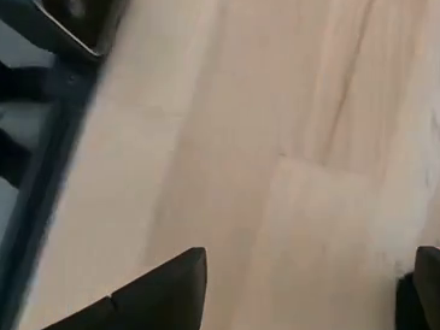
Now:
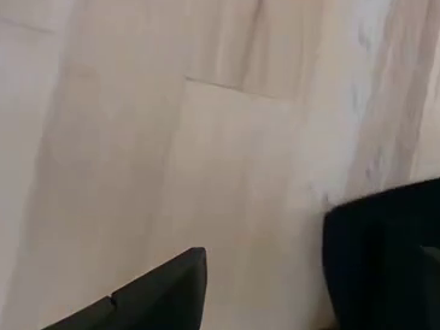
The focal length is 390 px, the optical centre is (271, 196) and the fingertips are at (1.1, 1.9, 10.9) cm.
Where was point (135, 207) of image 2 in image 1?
[230, 265]
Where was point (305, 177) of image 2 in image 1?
[379, 244]
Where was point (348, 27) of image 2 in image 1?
[423, 112]
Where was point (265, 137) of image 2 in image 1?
[345, 208]
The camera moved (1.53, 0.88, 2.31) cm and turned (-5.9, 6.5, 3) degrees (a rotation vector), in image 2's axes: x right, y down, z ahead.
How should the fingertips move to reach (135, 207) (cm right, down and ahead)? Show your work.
Match in image 1: (230, 265)
Lens distortion: small
With the camera's turn undone = (230, 265) rotated by (5.9, -6.5, -3) degrees = (188, 228)
Disparity in x = 188 - 135 = 53 px
Pixels from centre = 188 - 271 = -83 px
Depth = (focal length * move right - pixels from centre * move ahead) / disparity = (390 * 1.53 - (-83) * 2.31) / 53 = (596.7 - (-191.73)) / 53 = 788.43 / 53 = 14.9 cm
Right of the camera = (x - centre x) * depth / focal length = (135 - 271) * 14.9 / 390 = -5.2 cm
Down from the camera = (y - centre y) * depth / focal length = (207 - 196) * 14.9 / 390 = 0.4 cm
Offset = (right, down, depth) - fingertips = (-5.2, 0.4, 14.9) - (1.1, 1.9, 10.9) = (-6.3, -1.5, 4.0) cm
Between the fingers? no
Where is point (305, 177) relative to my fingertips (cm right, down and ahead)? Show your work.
Match in image 1: (379, 244)
Lens distortion: small
With the camera's turn undone = (379, 244) rotated by (5.9, -6.5, -3) degrees = (333, 199)
Disparity in x = 333 - 305 = 28 px
Pixels from centre = 333 - 271 = 62 px
Depth = (focal length * move right - pixels from centre * move ahead) / disparity = (390 * 1.53 - 62 * 2.31) / 28 = (596.7 - 143.22) / 28 = 453.48 / 28 = 16.2 cm
Right of the camera = (x - centre x) * depth / focal length = (305 - 271) * 16.2 / 390 = 1.4 cm
Down from the camera = (y - centre y) * depth / focal length = (177 - 196) * 16.2 / 390 = -0.8 cm
Offset = (right, down, depth) - fingertips = (1.4, -0.8, 16.2) - (1.1, 1.9, 10.9) = (0.3, -2.7, 5.3) cm
Between the fingers? no
